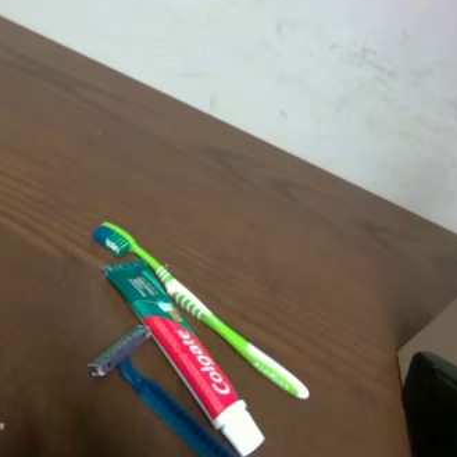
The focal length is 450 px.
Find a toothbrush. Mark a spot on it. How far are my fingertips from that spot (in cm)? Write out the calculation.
Where the fingertips would meet: at (175, 379), depth: about 9.5 cm
Toothbrush: at (113, 238), depth: about 33.1 cm
Forward = object depth - fingertip depth = 33.1 - 9.5 = 23.6 cm
Right of the fingertips: about -4.8 cm
Down from the fingertips: about -2.0 cm
Total distance = sqrt(forward^2 + right^2 + down^2) = sqrt(23.6^2 + (-4.8)^2 + (-2.0)^2) = 24.2 cm
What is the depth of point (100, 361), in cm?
24.2
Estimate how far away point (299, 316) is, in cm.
35.8
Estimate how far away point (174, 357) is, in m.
0.267
